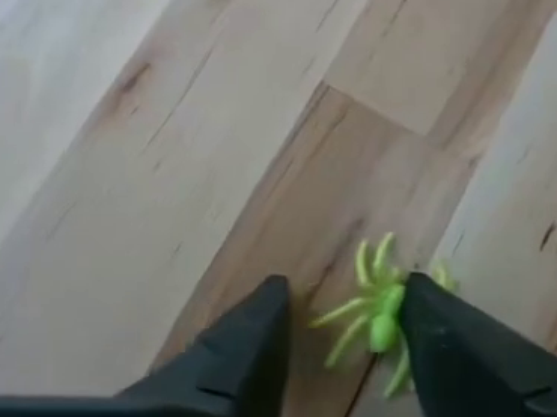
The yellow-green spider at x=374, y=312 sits 2 cm from the gripper's fingertips.
